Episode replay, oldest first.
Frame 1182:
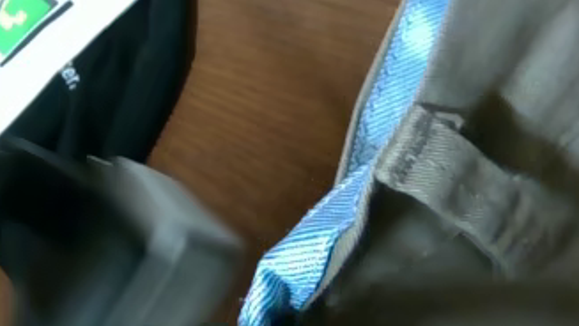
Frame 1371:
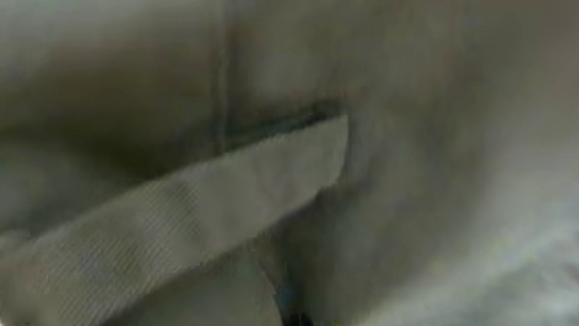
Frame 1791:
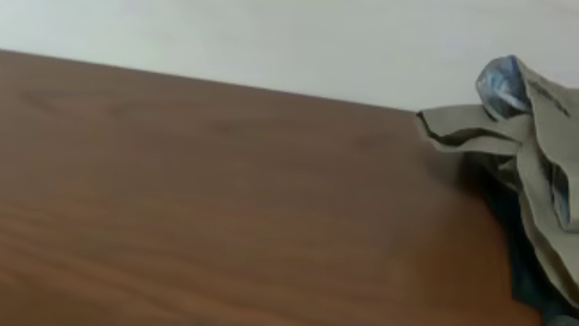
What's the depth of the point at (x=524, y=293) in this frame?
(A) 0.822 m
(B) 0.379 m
B

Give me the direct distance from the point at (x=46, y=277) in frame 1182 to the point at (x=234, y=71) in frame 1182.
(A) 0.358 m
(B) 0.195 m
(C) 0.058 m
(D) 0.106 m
B

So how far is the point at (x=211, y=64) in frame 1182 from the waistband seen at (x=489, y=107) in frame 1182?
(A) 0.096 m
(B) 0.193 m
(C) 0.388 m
B

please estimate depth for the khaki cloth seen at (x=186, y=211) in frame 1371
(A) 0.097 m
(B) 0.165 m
A

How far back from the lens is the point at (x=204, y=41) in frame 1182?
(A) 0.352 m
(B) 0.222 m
A

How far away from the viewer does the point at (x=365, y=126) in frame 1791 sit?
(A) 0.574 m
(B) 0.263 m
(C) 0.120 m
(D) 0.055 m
A

